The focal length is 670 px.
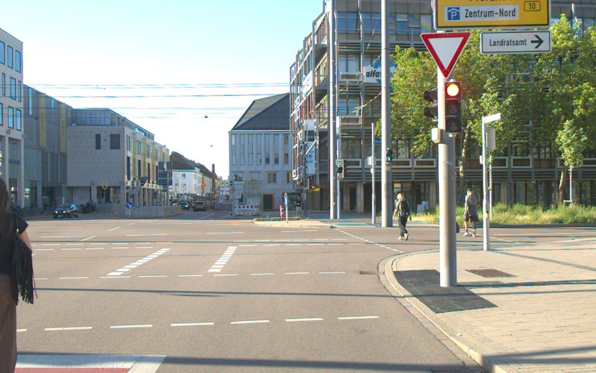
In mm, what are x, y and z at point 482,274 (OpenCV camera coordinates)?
(3526, 1604, 12831)

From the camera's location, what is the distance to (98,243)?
70.3 feet

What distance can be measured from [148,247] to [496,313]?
1331 cm

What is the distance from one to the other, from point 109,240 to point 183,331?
52.4 ft

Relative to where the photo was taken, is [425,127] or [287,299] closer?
[287,299]

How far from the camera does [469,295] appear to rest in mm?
10062

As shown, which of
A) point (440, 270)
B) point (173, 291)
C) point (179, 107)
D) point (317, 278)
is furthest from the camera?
point (179, 107)

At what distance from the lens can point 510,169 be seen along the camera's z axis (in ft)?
221

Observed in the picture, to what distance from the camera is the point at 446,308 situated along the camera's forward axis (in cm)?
904

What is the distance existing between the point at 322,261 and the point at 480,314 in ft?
23.2

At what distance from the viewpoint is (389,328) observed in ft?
25.9

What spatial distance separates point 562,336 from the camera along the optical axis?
7.03m

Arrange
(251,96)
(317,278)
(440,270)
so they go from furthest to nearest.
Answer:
(251,96), (440,270), (317,278)

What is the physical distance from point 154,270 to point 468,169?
5709 centimetres

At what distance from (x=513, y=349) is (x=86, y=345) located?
4.28 metres

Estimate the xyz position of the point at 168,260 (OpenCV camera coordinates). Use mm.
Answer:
(-3064, 1659, 15887)

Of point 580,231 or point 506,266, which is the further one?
point 580,231

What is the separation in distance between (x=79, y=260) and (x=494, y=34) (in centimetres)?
1046

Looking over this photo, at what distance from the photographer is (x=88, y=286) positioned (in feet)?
36.9

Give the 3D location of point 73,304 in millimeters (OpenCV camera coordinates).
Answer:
(-3106, 1554, 9322)

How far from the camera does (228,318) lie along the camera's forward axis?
27.5 feet

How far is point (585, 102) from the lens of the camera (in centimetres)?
5511

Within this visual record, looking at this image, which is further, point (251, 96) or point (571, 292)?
point (251, 96)
